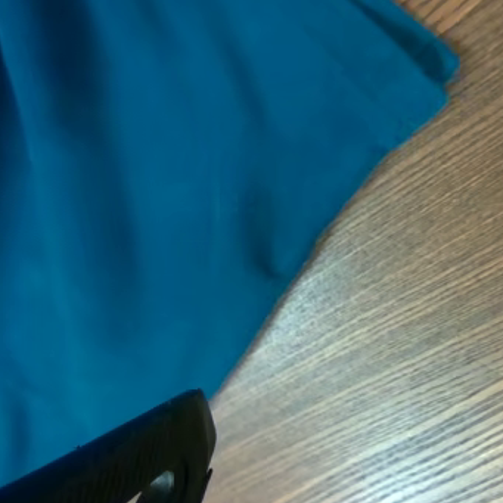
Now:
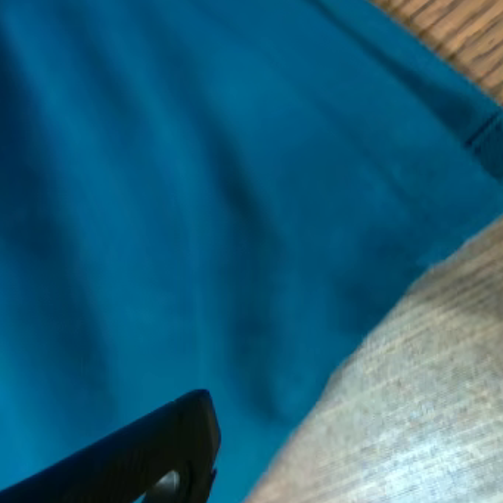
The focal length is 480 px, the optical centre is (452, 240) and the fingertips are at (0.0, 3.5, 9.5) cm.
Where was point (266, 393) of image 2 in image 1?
[264, 254]
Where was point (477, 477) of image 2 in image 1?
[425, 328]
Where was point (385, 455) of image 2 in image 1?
[354, 313]
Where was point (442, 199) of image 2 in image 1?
[397, 102]
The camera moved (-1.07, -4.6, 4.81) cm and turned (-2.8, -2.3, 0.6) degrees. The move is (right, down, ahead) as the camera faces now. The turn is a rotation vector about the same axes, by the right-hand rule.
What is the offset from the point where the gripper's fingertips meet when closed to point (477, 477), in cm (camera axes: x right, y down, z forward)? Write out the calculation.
Match in image 1: (425, 328)
Lens distortion: small
With the camera's turn undone = (425, 328) rotated by (2.8, 2.3, -0.6) degrees = (445, 304)
Parallax in y = 304 - 477 = -173 px
Pixels from centre = 304 - 240 = 64 px
Depth = (focal length × move down - pixels from centre × move ahead) / parallax = (480 × (-4.6) - 64 × 4.81) / (-173) = (-2208 - 307.84) / (-173) = -2515.84 / (-173) = 14.5 cm
Right of the camera = (x - centre x) × depth / focal length = (477 - 452) × 14.5 / 480 = 0.8 cm
Down from the camera = (y - centre y) × depth / focal length = (477 - 240) × 14.5 / 480 = 7.2 cm
From the fingertips = (right, down, depth) - fingertips = (0.8, 7.2, 14.5) - (0.0, 3.5, 9.5) = (0.8, 3.7, 5.0) cm
Between the fingers? no
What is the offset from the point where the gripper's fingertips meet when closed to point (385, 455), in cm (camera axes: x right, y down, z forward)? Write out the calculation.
Match in image 1: (354, 313)
Lens distortion: small
With the camera's turn undone = (354, 313) rotated by (2.8, 2.3, -0.6) degrees = (375, 290)
Parallax in y = 290 - 455 = -165 px
Pixels from centre = 290 - 240 = 50 px
Depth = (focal length × move down - pixels from centre × move ahead) / parallax = (480 × (-4.6) - 50 × 4.81) / (-165) = (-2208 - 240.5) / (-165) = -2448.5 / (-165) = 14.8 cm
Right of the camera = (x - centre x) × depth / focal length = (385 - 452) × 14.8 / 480 = -2.1 cm
Down from the camera = (y - centre y) × depth / focal length = (455 - 240) × 14.8 / 480 = 6.6 cm
From the fingertips = (right, down, depth) - fingertips = (-2.1, 6.6, 14.8) - (0.0, 3.5, 9.5) = (-2.1, 3.1, 5.3) cm
Between the fingers? no
